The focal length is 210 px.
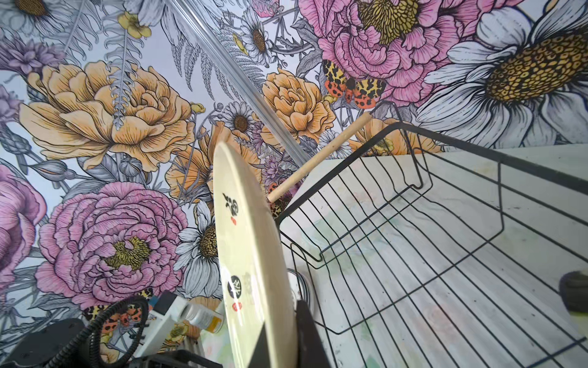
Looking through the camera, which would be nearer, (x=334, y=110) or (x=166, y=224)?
(x=334, y=110)

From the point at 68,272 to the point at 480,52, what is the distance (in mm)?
960

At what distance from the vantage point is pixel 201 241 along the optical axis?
2.271ft

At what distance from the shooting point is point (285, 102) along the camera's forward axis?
0.688 meters

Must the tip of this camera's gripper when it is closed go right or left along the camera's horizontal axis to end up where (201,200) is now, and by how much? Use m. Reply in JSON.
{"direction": "left", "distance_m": 0.287}

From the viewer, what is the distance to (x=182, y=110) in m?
0.634

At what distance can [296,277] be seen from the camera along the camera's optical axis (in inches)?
18.54

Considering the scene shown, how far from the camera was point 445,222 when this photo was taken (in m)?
0.371

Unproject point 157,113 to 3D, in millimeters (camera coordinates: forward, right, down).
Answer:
(602, -381, -222)

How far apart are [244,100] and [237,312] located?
0.704 metres

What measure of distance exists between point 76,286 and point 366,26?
0.879 meters

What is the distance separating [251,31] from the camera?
21.76 inches

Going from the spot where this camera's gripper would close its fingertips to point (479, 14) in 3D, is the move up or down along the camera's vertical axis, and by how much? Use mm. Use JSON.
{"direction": "up", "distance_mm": 284}

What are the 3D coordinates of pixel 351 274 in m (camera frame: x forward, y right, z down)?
(0.429, 0.131, 0.156)

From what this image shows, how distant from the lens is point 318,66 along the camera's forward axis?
50.5 centimetres

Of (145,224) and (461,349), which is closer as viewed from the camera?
(461,349)

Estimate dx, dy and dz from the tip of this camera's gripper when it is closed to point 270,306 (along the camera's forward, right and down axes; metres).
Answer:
(-0.029, -0.004, -0.018)

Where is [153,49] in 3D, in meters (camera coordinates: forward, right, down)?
(0.583, -0.381, -0.386)

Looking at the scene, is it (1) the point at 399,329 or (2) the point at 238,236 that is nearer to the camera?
(2) the point at 238,236

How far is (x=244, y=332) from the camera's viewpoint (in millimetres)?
155

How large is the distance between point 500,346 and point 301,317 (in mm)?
322

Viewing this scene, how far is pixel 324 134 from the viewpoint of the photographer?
0.690m

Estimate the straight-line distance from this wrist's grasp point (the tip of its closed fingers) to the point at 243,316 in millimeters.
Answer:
83

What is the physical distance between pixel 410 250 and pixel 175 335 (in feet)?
2.399

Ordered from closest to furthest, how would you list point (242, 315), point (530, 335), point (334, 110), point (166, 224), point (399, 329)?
1. point (242, 315)
2. point (530, 335)
3. point (399, 329)
4. point (334, 110)
5. point (166, 224)

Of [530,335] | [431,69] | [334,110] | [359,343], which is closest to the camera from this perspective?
[530,335]

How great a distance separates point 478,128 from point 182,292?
86.8 cm
